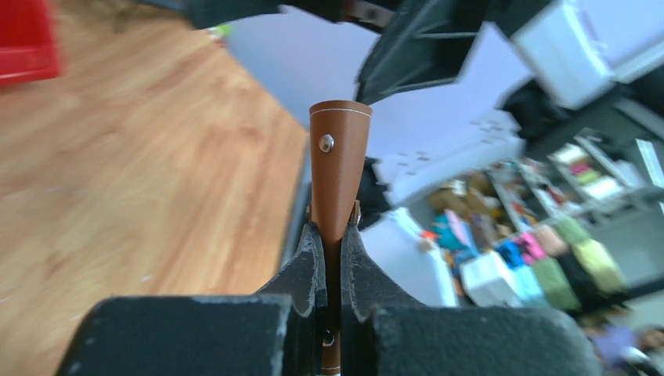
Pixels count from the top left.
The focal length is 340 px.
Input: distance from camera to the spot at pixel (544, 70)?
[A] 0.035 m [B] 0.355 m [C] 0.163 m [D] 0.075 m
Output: [B] 0.355 m
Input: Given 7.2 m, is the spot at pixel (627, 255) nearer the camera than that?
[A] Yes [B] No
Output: [A] Yes
